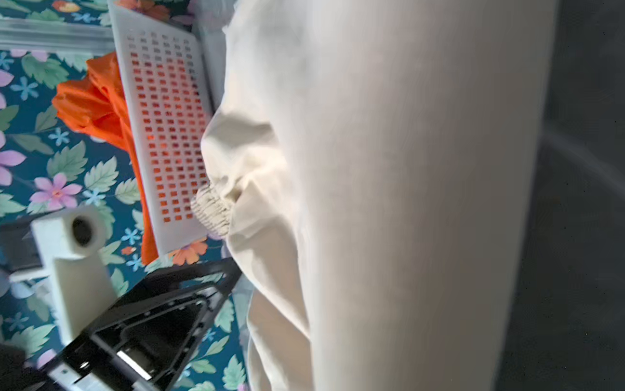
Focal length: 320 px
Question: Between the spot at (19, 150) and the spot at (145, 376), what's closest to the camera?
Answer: The spot at (145, 376)

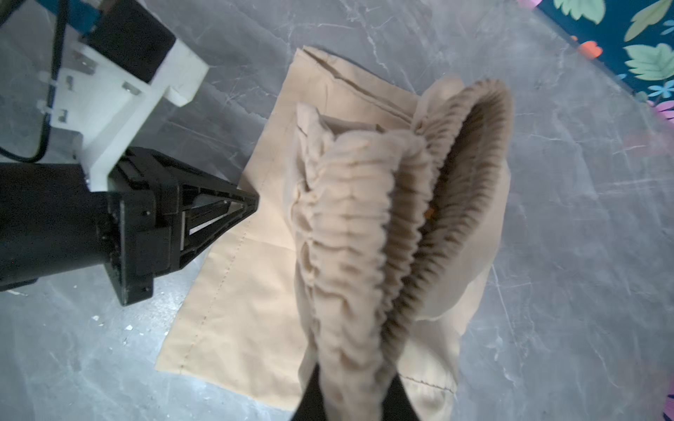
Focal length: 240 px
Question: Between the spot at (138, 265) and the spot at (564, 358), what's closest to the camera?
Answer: The spot at (138, 265)

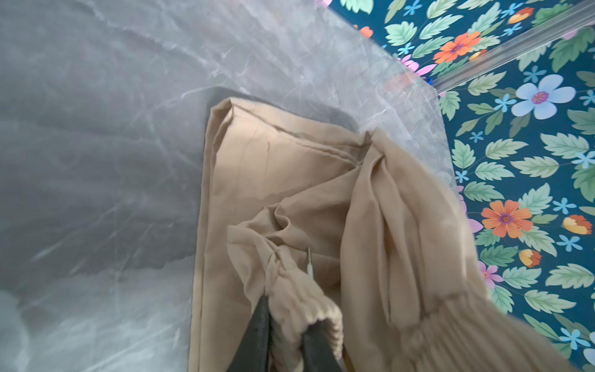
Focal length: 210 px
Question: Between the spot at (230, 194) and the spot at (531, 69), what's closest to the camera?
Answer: The spot at (230, 194)

